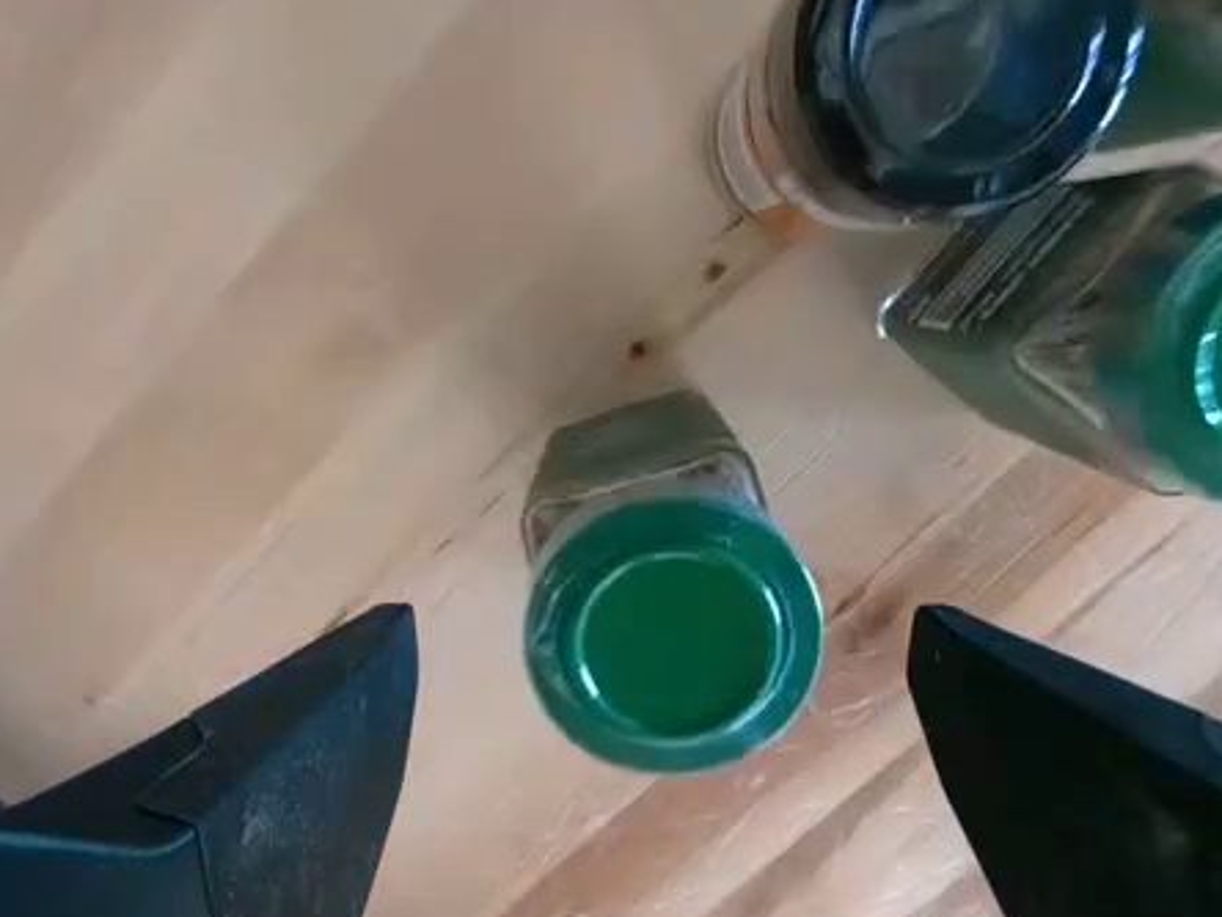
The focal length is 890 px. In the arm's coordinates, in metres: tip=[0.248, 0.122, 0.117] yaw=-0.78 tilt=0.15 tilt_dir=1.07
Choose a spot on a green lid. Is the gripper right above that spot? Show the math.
Green lid: pixel (670, 643)
Going straight down, the gripper lands at: (660, 581)
Gap right in the image ≈ 0.001 m
Gap up in the image ≈ -0.010 m
Image right, in the arm's axes = (cos(yaw), sin(yaw)) = (cos(-0.78), sin(-0.78)) = (0.711, -0.703)
Image up, in the arm's axes = (-sin(yaw), cos(yaw)) = (0.703, 0.711)
Move = gap right × image right + gap up × image up = 0.001 × (0.711, -0.703) + (-0.010) × (0.703, 0.711) = (-0.006, -0.008) m
New position = tip + move = (0.248, 0.122) + (-0.006, -0.008) = (0.242, 0.114) m
Distance to move = √((-0.006)² + (-0.008)²) = 0.010 m
Lined up (within 0.02 m)? 0.010 < 0.02, so yes
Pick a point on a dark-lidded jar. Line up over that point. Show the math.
Dark-lidded jar: pixel (975, 89)
Going straight down, the gripper lands at: (660, 581)
Gap right in the image ≈ 0.040 m
Gap up in the image ≈ 0.068 m
Image right, in the arm's axes = (cos(yaw), sin(yaw)) = (cos(-0.78), sin(-0.78)) = (0.711, -0.703)
Image up, in the arm's axes = (-sin(yaw), cos(yaw)) = (0.703, 0.711)
Move = gap right × image right + gap up × image up = 0.040 × (0.711, -0.703) + 0.068 × (0.703, 0.711) = (0.076, 0.020) m
New position = tip + move = (0.248, 0.122) + (0.076, 0.020) = (0.324, 0.142) m
Distance to move = √(0.076² + 0.020²) = 0.079 m
Lined up before the move (within 0.02 m)? 0.079 ≥ 0.02, so no
